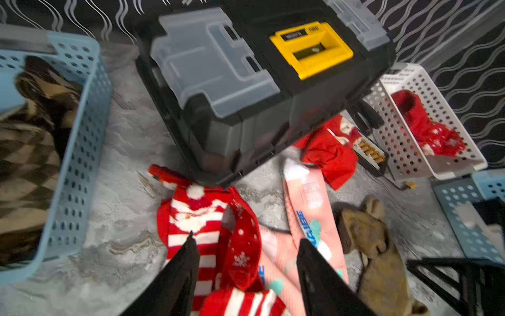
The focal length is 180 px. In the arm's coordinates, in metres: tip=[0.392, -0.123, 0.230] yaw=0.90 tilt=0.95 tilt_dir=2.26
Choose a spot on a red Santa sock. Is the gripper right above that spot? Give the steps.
Red Santa sock: at (191, 216)
Spot straight below the gripper: (213, 244)
Offset right in the image: about -0.036 m
Offset up in the image: about 0.033 m
Image right, in the arm's axes = (cos(yaw), sin(yaw)) = (cos(0.90), sin(0.90)) = (0.622, 0.783)
Image up, in the arm's axes = (-sin(yaw), cos(yaw)) = (-0.783, 0.622)
Move = offset right * image right + offset up * image up = -0.036 * (0.622, 0.783) + 0.033 * (-0.783, 0.622) = (-0.048, -0.008) m
Goal = tip + move = (0.392, -0.123) + (-0.048, -0.008) = (0.344, -0.131) m
Distance to move = sqrt((-0.048)^2 + (-0.008)^2) = 0.049 m
Lined up (within 0.02 m)? 0.049 >= 0.02, so no
